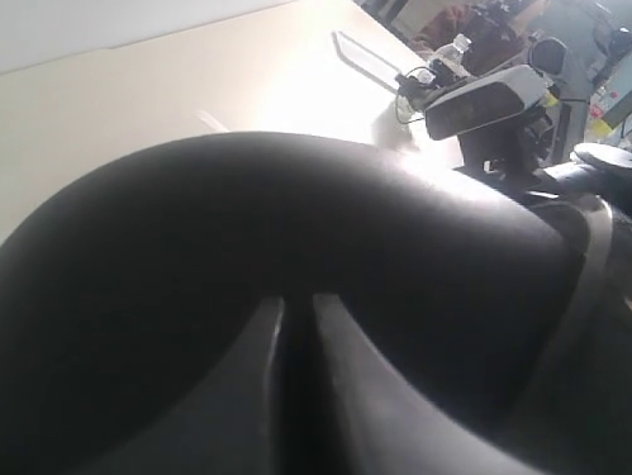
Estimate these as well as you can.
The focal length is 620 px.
Which lies at a shorter distance from the camera: the spot at pixel (385, 71) or the spot at pixel (291, 86)? Reply in plain English. Answer: Depth-wise, of the spot at pixel (385, 71) and the spot at pixel (291, 86), the nearer is the spot at pixel (291, 86).
I need to know which of the spot at pixel (152, 61) and the spot at pixel (353, 360) is farther from the camera. Reply in plain English. Answer: Comparing how far the spot at pixel (152, 61) and the spot at pixel (353, 360) are from the camera, the farther is the spot at pixel (152, 61).
So how far away from us is the spot at pixel (118, 46) in this picture? Give it in cm. Reply in plain English. Answer: In this image, the depth of the spot at pixel (118, 46) is roughly 84.8 cm.
Tell me how far into the scene the spot at pixel (257, 366) sits, measured from the camera. Give it in cm. Reply in plain English. Answer: The spot at pixel (257, 366) has a depth from the camera of 8.8 cm.
The spot at pixel (380, 75) is how far from the camera? Give it in cm. Reply in plain English. Answer: In camera coordinates, the spot at pixel (380, 75) has a depth of 151.0 cm.
